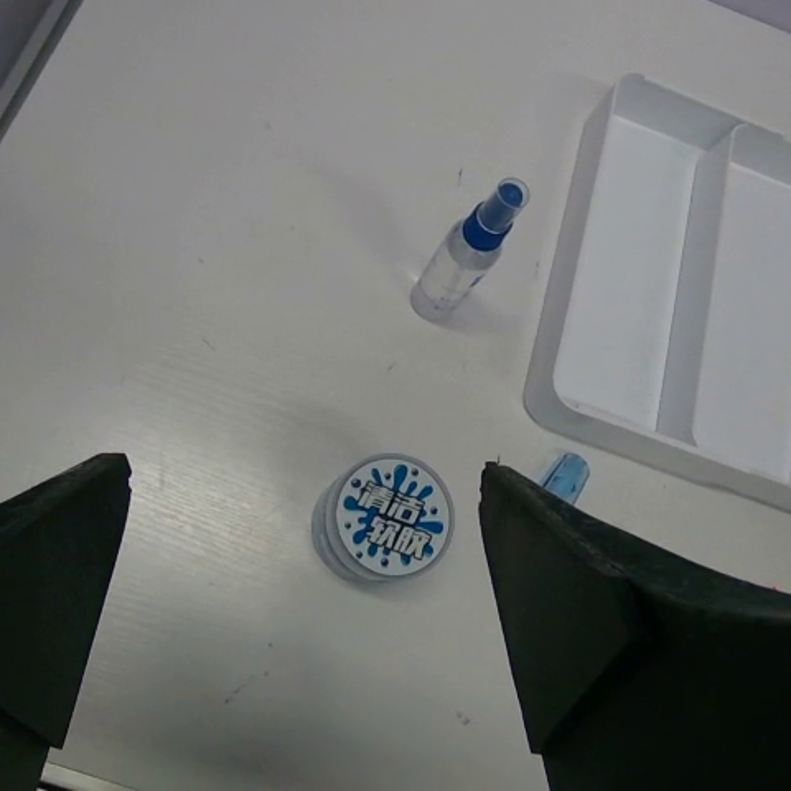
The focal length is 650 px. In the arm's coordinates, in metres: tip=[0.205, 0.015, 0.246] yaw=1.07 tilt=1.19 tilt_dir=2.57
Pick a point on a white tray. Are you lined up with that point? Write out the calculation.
White tray: at (694, 355)
Going straight down, the gripper lands at: (247, 550)
Offset right in the picture ≈ 0.287 m
Offset up in the picture ≈ 0.131 m
Picture right, in the arm's axes = (cos(yaw), sin(yaw)) = (cos(1.07), sin(1.07)) = (0.480, 0.877)
Picture up, in the arm's axes = (-sin(yaw), cos(yaw)) = (-0.877, 0.480)
Move = offset right × picture right + offset up × picture up = 0.287 × (0.480, 0.877) + 0.131 × (-0.877, 0.480) = (0.023, 0.315) m
Goal = tip + move = (0.205, 0.015) + (0.023, 0.315) = (0.228, 0.330) m
Distance to move = √(0.023² + 0.315²) = 0.316 m
Lined up (within 0.02 m)? 0.316 ≥ 0.02, so no
